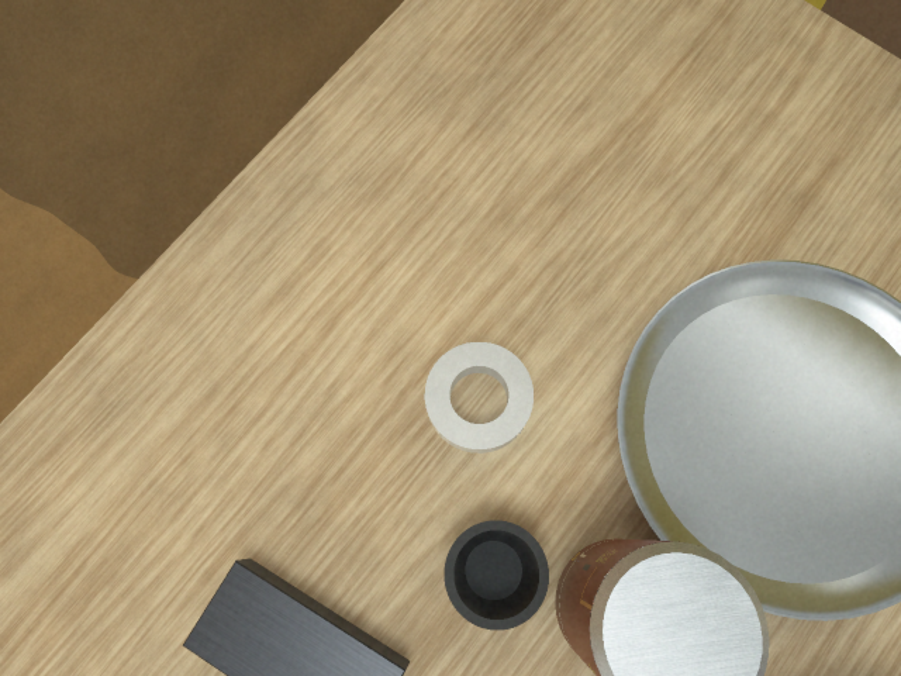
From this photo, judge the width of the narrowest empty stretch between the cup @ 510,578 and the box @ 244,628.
3.8 cm
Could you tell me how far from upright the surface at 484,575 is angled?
90°
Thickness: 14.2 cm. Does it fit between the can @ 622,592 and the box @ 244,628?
No
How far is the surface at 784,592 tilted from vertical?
67°
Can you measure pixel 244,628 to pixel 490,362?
18.3 cm
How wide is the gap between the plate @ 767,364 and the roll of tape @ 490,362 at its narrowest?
4.5 cm
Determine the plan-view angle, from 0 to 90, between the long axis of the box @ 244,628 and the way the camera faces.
55°
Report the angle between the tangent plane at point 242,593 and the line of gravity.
90°
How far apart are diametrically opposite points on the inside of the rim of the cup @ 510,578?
4.1 cm
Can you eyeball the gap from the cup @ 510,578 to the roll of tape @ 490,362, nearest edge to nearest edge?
3.8 cm
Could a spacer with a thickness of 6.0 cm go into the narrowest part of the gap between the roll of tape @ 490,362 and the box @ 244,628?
Yes
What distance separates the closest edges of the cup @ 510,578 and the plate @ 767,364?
5.9 cm
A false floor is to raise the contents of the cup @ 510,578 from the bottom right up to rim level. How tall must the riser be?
4.0 cm
